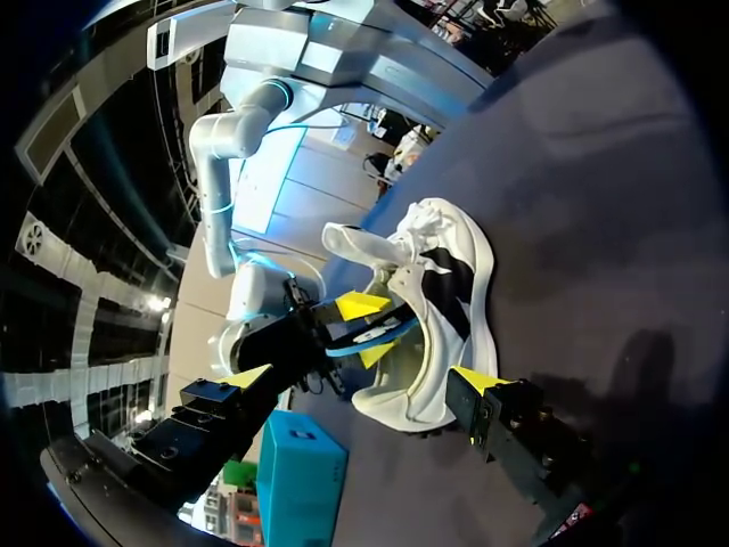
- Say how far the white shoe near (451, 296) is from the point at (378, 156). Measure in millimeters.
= 2838
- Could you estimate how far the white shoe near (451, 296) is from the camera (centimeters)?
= 19.9
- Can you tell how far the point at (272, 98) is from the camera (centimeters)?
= 49.2
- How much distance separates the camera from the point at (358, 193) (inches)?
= 107.5
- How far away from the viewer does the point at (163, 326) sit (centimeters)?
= 442.2
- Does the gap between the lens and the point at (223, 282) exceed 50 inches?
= Yes.
